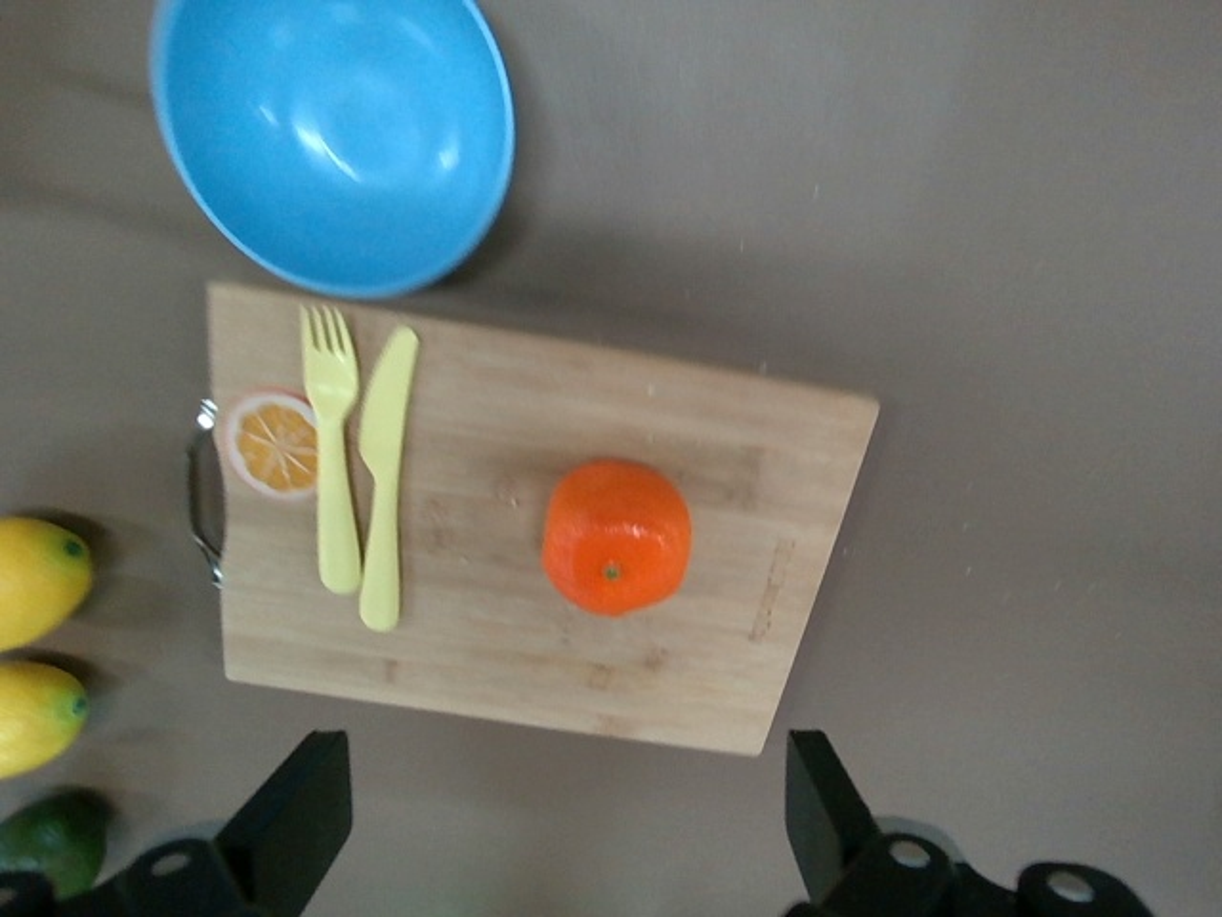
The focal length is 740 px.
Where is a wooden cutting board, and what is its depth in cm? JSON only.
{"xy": [760, 453], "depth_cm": 38.0}
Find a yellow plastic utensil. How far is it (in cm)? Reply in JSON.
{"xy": [384, 419], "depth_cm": 36.8}
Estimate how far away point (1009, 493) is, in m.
0.405
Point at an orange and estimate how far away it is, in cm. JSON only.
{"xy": [617, 533], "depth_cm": 33.5}
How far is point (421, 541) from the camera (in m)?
0.399
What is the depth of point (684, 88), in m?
0.324
